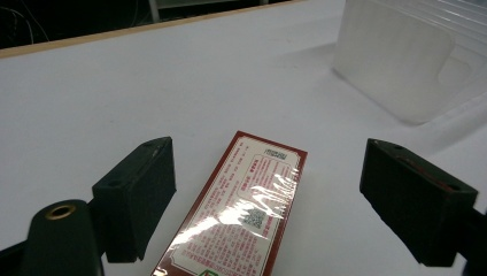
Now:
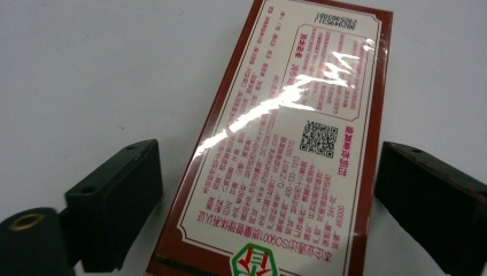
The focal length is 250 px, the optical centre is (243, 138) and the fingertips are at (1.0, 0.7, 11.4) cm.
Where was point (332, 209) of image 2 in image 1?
[255, 256]
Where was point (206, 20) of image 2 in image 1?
[206, 141]
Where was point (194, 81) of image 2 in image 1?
[193, 177]
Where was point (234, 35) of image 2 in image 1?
[219, 154]
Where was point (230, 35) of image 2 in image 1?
[219, 152]
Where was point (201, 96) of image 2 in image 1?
[195, 186]
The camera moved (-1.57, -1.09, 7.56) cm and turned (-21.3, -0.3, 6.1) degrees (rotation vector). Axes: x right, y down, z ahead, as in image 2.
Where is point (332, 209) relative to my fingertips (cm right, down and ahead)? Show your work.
In image 1: (255, 256)
Lens distortion: small
Without the rotation = (255, 256) rotated by (21.3, 0.3, -6.1) degrees = (262, 154)
Disparity in x = 262 - 332 = -70 px
Pixels from centre = 262 - 243 = 19 px
Depth = (focal length * move right - pixels from centre * move ahead) / disparity = (250 * (-1.57) - 19 * 7.56) / (-70) = (-392.5 - 143.64) / (-70) = -536.14 / (-70) = 7.7 cm
Right of the camera = (x - centre x) * depth / focal length = (332 - 243) * 7.7 / 250 = 2.7 cm
Down from the camera = (y - centre y) * depth / focal length = (209 - 138) * 7.7 / 250 = 2.2 cm
From the fingertips = (right, down, depth) - fingertips = (2.7, 2.2, 7.7) - (1.0, 0.7, 11.4) = (1.7, 1.5, -3.7) cm
Between the fingers? maybe
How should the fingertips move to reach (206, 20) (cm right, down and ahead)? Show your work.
In image 1: (206, 141)
Lens distortion: small
Without the rotation = (206, 141) rotated by (21.3, 0.3, -6.1) degrees = (200, 48)
Disparity in y = 48 - 20 = 28 px
Pixels from centre = 48 - 138 = -90 px
Depth = (focal length * move down - pixels from centre * move ahead) / disparity = (250 * (-1.09) - (-90) * 7.56) / 28 = (-272.5 - (-680.4)) / 28 = 407.9 / 28 = 14.6 cm
Right of the camera = (x - centre x) * depth / focal length = (206 - 243) * 14.6 / 250 = -2.2 cm
Down from the camera = (y - centre y) * depth / focal length = (20 - 138) * 14.6 / 250 = -6.9 cm
From the fingertips = (right, down, depth) - fingertips = (-2.2, -6.9, 14.6) - (1.0, 0.7, 11.4) = (-3.2, -7.6, 3.2) cm
Between the fingers? no
